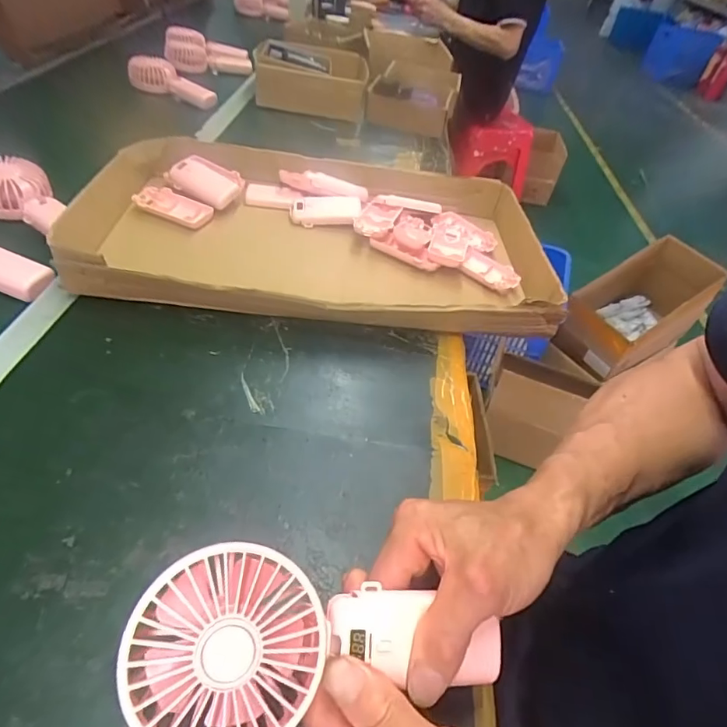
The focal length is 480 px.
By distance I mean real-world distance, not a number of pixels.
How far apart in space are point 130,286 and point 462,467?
13.77 inches

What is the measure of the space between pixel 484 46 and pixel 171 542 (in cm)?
169.8

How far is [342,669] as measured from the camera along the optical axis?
0.222 metres

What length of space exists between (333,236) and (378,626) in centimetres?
48.8

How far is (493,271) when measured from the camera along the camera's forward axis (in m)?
0.613

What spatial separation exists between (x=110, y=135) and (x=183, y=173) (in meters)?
0.444

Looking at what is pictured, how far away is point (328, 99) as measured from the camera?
37.61 inches

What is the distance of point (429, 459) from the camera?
0.394m

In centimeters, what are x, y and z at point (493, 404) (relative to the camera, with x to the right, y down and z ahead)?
(32.3, 10.2, 119.6)

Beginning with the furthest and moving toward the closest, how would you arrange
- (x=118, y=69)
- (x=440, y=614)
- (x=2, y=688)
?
(x=118, y=69), (x=2, y=688), (x=440, y=614)

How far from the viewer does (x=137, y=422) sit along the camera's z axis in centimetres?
38.9

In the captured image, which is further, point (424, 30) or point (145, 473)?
point (424, 30)

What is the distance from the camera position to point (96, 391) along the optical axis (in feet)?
1.325

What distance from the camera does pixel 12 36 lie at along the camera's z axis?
0.851 metres

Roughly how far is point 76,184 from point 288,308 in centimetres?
76.2

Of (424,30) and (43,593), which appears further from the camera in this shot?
(424,30)

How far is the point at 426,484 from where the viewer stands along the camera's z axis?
1.245 feet

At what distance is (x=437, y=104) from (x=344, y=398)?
2.692 feet

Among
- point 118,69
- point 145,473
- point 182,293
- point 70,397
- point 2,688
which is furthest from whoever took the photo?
point 118,69

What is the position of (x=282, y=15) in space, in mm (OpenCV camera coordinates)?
(-258, -1106, 1522)

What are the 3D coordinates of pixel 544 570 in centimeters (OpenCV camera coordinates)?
(9.6, 10.9, 25.4)

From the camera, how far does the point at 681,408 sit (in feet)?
1.152

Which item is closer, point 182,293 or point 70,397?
point 70,397
